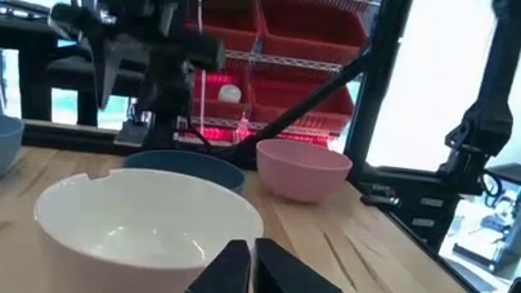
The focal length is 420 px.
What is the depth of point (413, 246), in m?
0.559
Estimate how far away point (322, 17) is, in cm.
229.3
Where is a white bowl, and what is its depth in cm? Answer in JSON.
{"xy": [137, 225], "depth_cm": 41.0}
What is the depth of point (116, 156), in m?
0.740
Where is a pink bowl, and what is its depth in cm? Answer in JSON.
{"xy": [302, 171], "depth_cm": 62.0}
